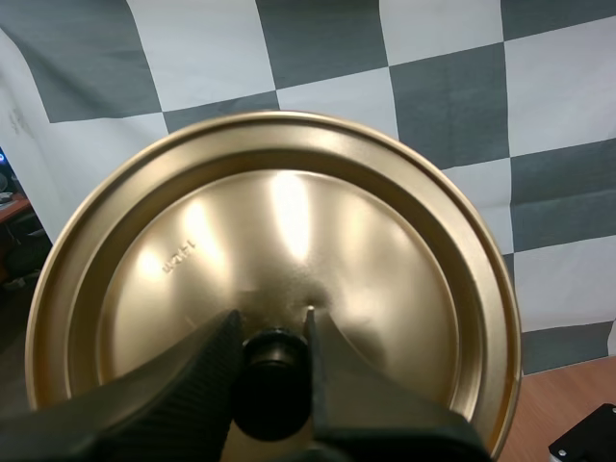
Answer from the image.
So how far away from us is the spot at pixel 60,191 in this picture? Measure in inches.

Roughly 21.0in.

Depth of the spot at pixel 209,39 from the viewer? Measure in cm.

Approximately 49.1cm.

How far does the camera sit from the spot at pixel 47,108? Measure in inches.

Around 19.7in.

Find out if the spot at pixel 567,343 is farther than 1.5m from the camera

nope

